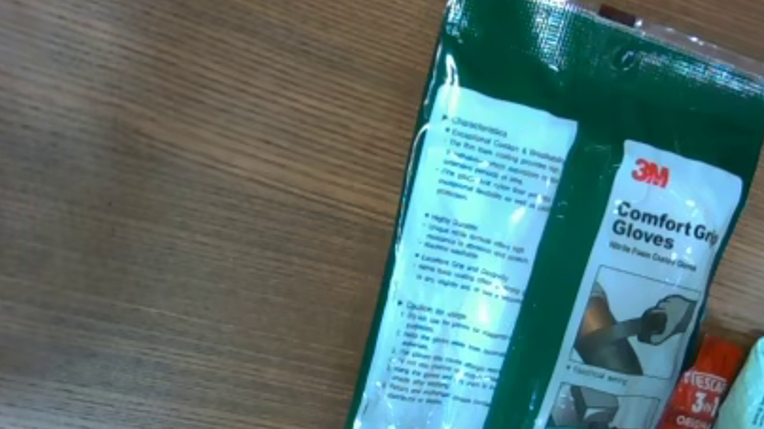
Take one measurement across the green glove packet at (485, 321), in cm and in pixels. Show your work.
Real size ≈ 12.7 cm
Opposite edges: (381, 289), (677, 382)
Size in pixels = √((677 − 381)² + (382 − 289)²) = 310 px
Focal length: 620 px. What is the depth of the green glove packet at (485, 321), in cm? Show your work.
Distance from the camera = focal length × real size ÷ size in pixels = 620 × 12.7 ÷ 310 = 25.4 cm
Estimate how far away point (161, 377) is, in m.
0.234
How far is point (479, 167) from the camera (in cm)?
22.1
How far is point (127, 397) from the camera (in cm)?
23.4
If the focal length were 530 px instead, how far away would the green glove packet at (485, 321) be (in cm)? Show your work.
Distance from the camera = focal length × real size ÷ size in pixels = 530 × 12.7 ÷ 310 = 21.7 cm
